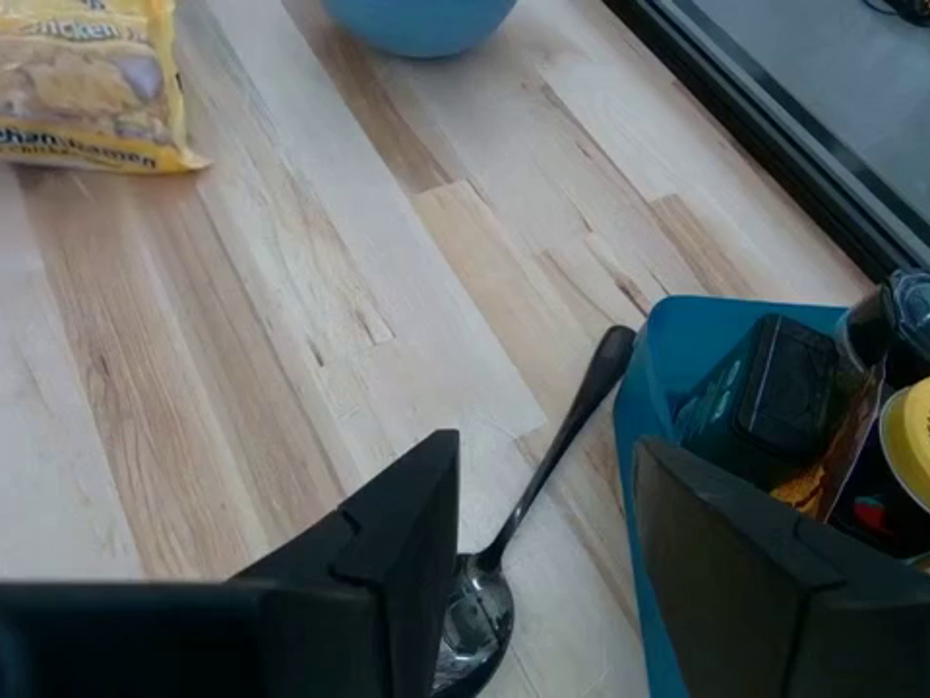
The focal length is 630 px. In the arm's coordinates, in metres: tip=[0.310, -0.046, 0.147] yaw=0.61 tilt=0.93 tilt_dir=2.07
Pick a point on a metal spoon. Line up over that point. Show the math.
Metal spoon: pixel (537, 483)
Where the gripper would land: (461, 608)
Gap right in the image ≈ 0.034 m
Gap up in the image ≈ 0.056 m
Image right, in the arm's axes = (cos(yaw), sin(yaw)) = (cos(0.61), sin(0.61)) = (0.820, 0.573)
Image up, in the arm's axes = (-sin(yaw), cos(yaw)) = (-0.573, 0.820)
Move = gap right × image right + gap up × image up = 0.034 × (0.820, 0.573) + 0.056 × (-0.573, 0.820) = (-0.004, 0.065) m
Goal = tip + move = (0.310, -0.046) + (-0.004, 0.065) = (0.306, 0.019) m
Length of the move = √((-0.004)² + 0.065²) = 0.065 m
Lined up already (within 0.02 m)? 0.065 ≥ 0.02, so no
